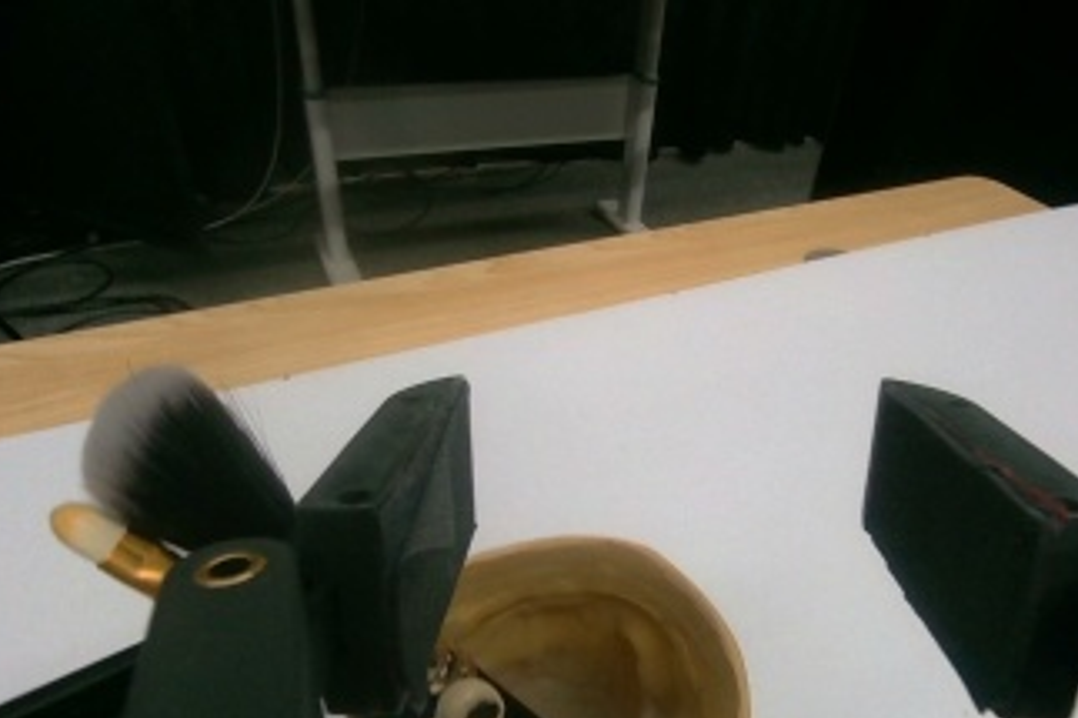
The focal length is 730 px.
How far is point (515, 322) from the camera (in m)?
0.39
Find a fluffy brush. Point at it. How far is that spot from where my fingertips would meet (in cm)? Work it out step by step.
Where the fingertips would meet: at (668, 440), depth: about 11.2 cm
Fluffy brush: at (178, 452), depth: about 10.3 cm
Ahead = object depth - fingertip depth = 10.3 - 11.2 = -0.9 cm
Right of the fingertips: about -7.1 cm
Down from the fingertips: about 0.1 cm
Straight-line distance = sqrt(ahead^2 + right^2 + down^2) = sqrt((-0.9)^2 + (-7.1)^2 + 0.1^2) = 7.2 cm
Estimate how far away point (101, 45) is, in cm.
121.3
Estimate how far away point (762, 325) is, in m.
0.38
